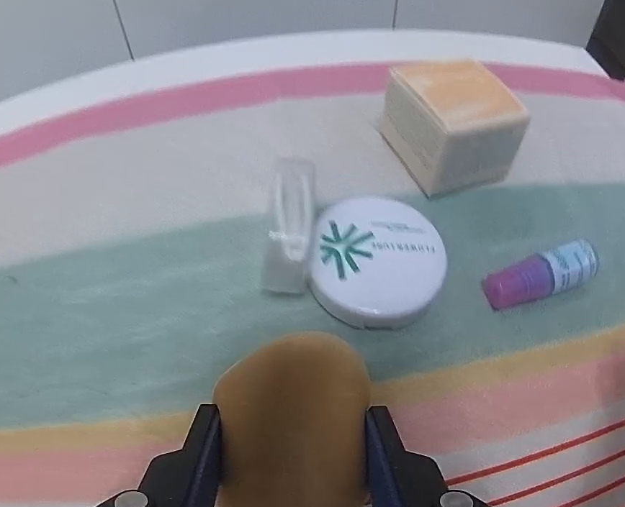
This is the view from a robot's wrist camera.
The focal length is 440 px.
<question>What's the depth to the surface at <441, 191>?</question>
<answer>20.0 cm.</answer>
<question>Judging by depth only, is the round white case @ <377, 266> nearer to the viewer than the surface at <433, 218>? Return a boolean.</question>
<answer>True</answer>
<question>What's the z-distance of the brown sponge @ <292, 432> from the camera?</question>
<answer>10.4 cm.</answer>
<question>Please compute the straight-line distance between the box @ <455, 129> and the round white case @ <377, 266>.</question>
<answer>6.6 cm.</answer>
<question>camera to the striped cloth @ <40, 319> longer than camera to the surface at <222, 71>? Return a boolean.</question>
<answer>False</answer>
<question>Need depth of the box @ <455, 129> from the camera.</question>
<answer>16.9 cm.</answer>
